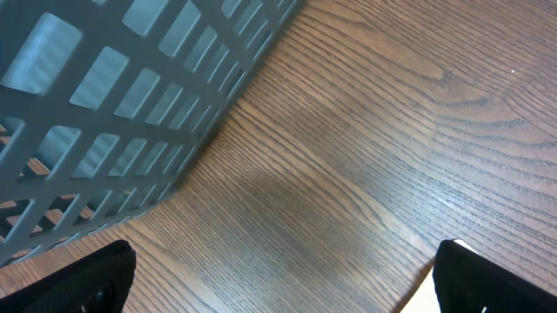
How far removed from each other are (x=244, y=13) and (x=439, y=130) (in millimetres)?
181

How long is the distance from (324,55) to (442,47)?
102 millimetres

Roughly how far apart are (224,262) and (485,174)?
0.237 meters

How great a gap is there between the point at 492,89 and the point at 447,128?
0.157 ft

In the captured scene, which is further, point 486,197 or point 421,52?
point 421,52

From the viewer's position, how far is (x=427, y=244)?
0.758 feet

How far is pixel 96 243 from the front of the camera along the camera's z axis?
294 mm

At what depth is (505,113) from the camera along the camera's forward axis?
0.229 meters

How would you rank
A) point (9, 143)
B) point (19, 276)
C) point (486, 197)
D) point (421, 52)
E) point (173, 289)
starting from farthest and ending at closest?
1. point (19, 276)
2. point (173, 289)
3. point (421, 52)
4. point (486, 197)
5. point (9, 143)

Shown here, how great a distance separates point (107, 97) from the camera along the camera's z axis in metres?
0.117

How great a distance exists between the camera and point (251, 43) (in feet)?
0.662

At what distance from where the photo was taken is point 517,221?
0.220 metres

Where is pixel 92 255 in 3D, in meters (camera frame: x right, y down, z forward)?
(-0.052, 0.027, 0.078)

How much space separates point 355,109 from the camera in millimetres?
253

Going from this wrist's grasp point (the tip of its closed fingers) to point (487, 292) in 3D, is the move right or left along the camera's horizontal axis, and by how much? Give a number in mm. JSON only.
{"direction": "right", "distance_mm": 51}

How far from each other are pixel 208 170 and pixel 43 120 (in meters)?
0.178

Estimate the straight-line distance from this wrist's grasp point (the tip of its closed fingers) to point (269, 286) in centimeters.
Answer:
17.9

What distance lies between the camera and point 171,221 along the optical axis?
0.278m

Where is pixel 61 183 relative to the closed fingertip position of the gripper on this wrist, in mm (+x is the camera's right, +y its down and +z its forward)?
(-96, -22, 29)

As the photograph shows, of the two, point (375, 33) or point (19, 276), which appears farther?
point (19, 276)

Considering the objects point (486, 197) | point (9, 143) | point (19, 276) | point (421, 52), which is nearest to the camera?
point (9, 143)

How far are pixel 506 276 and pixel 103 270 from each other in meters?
0.105

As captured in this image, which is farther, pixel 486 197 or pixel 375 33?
pixel 375 33

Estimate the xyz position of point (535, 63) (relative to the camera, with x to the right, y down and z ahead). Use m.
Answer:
(0.208, -0.077, 0.227)

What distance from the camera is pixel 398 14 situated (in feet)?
0.832

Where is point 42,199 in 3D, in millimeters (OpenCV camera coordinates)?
(-103, 18, 121)

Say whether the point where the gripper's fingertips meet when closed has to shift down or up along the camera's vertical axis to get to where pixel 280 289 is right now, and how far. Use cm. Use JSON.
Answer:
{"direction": "down", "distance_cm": 8.5}
